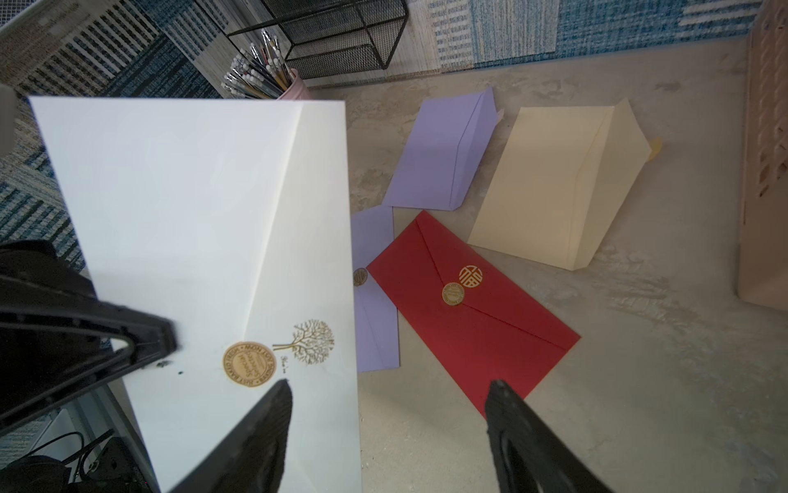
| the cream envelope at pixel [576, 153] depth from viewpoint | 34 cm |
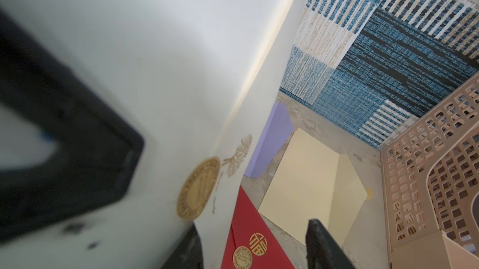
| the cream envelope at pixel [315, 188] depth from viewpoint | 37 cm |
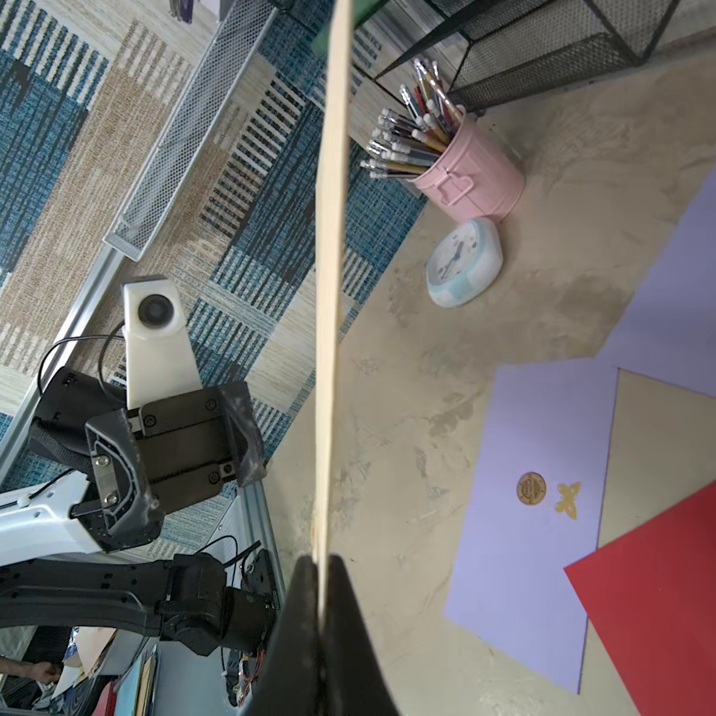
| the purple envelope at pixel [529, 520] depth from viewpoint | 32 cm |
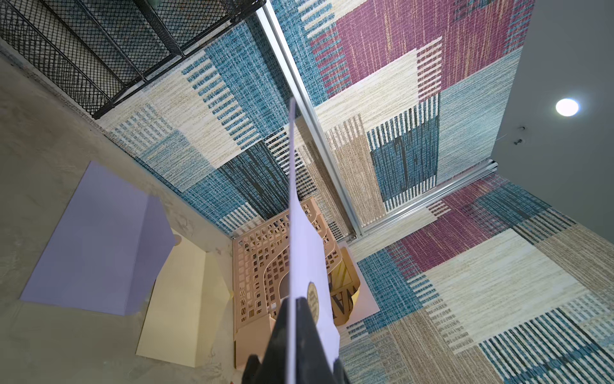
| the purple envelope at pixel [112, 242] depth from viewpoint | 33 cm |
